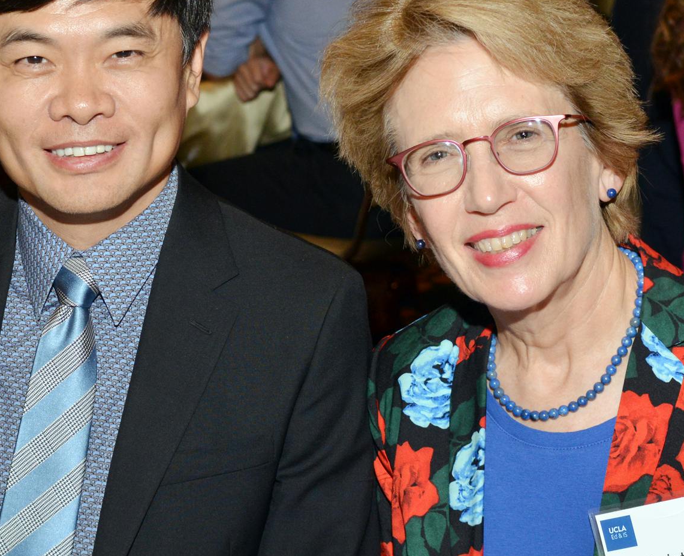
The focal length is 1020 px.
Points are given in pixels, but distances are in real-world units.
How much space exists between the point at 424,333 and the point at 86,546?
70 cm

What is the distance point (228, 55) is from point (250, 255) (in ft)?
7.51

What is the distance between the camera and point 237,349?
1590mm

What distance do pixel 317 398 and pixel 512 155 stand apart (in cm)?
49

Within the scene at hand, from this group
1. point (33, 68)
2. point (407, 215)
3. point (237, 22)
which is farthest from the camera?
point (237, 22)

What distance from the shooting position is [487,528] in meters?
1.69

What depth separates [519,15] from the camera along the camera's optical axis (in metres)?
1.57

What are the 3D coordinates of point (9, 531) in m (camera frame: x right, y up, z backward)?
(-0.50, -0.38, -1.53)

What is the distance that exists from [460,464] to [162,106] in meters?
0.76

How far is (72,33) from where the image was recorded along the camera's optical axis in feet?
4.93

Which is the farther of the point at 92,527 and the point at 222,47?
the point at 222,47

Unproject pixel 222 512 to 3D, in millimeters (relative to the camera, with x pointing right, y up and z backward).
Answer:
(-182, -358, -1547)

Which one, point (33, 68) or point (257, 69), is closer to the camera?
point (33, 68)

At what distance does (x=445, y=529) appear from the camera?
1.67 meters

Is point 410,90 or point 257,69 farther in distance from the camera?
point 257,69

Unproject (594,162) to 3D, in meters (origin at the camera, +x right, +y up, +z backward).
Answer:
(0.42, 0.19, -1.68)

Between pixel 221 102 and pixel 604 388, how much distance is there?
8.70 ft

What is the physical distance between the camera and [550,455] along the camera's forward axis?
167 cm

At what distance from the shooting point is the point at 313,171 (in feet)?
11.7

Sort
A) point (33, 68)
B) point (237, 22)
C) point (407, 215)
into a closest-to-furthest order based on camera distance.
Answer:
point (33, 68)
point (407, 215)
point (237, 22)

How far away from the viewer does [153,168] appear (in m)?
1.60

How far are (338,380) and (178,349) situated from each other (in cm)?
26

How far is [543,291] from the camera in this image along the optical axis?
1591 mm
